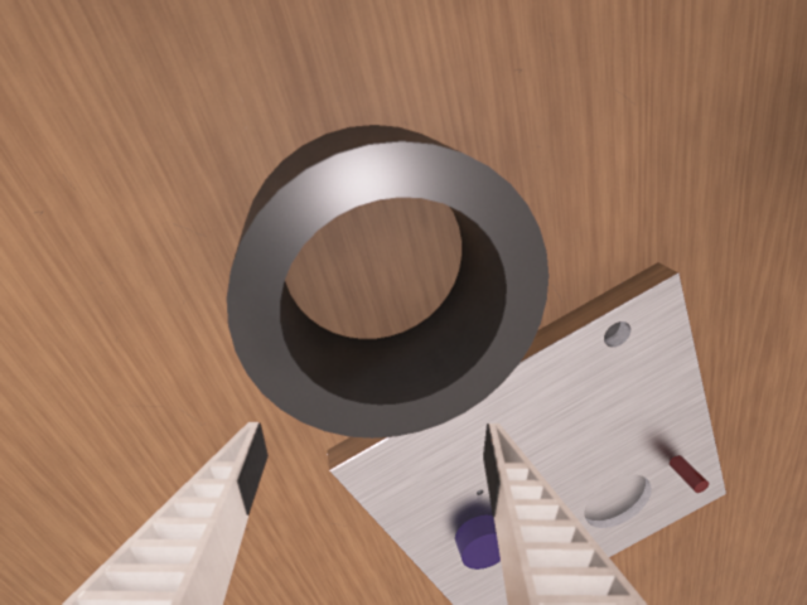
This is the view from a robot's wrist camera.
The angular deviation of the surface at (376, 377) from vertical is 0 deg.
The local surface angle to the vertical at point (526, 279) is 90 deg.
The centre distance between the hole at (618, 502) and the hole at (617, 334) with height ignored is 0.125 m.
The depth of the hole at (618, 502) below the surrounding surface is 0.005 m.
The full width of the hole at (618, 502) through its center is 0.045 m.
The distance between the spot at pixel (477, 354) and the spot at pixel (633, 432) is 0.142 m.
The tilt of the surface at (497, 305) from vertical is 0 deg.
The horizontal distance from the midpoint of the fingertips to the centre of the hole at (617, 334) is 0.129 m.
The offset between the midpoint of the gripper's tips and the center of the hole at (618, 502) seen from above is 0.209 m.
